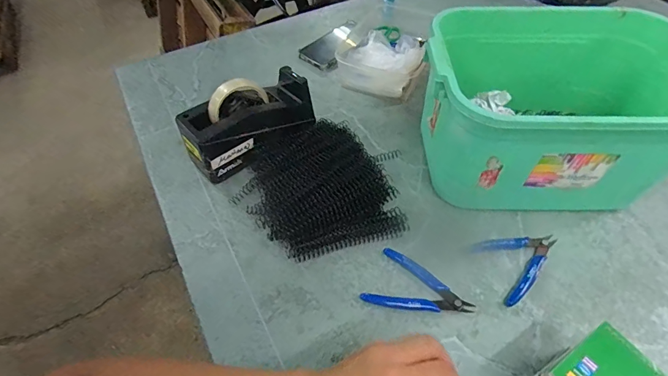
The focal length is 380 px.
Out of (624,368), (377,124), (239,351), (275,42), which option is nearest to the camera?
(624,368)

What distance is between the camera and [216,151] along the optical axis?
55.5 cm

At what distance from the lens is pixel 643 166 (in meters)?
0.483

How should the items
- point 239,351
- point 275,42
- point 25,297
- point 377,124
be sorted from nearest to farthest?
point 239,351 < point 377,124 < point 275,42 < point 25,297

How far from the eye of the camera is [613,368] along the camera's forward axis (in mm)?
339

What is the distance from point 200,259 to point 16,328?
56.82 inches

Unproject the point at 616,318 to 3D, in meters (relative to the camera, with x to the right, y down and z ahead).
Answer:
(0.329, 0.152, 0.459)

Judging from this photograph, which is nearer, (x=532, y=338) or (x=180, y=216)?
(x=532, y=338)

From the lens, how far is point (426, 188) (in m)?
0.585

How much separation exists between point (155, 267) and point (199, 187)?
1.122 metres

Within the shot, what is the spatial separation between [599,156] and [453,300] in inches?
9.63

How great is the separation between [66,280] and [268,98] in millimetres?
1537

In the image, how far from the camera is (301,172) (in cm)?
53.2

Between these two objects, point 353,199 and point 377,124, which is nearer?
point 353,199

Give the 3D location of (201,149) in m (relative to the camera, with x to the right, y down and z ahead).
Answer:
(-0.192, -0.055, 0.551)

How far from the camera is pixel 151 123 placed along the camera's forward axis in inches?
28.06

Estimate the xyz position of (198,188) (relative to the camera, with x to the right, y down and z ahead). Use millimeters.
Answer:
(-213, 0, 596)

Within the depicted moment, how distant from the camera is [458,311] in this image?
1.515ft

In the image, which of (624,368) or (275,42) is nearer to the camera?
(624,368)

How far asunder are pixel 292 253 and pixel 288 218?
46 millimetres

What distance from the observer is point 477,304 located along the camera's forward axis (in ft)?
1.536

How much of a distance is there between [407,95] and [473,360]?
0.449 metres

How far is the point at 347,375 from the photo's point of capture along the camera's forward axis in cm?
28.3
